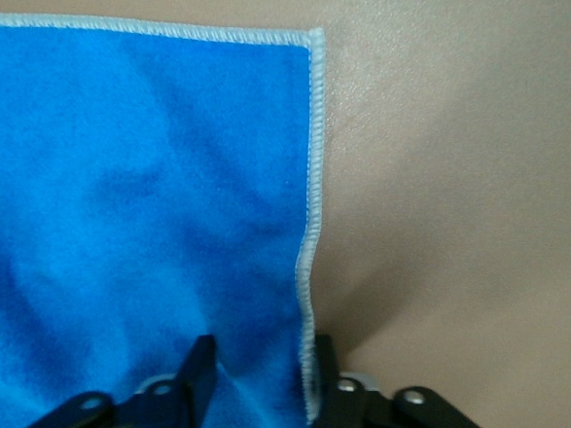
Is point column 504, row 292 at less than 0.08 m from the camera? Return a boolean. -> False
Is point column 384, row 18 at less than 0.082 m from the camera? Return a boolean. -> False
Is point column 115, row 160 at less than 0.2 m from the camera? Return a boolean. -> True
Is point column 452, row 412 at less than 0.2 m from the camera? Return a boolean. -> True
Is point column 177, row 385 at less than 0.3 m from the camera? Return a boolean. -> True
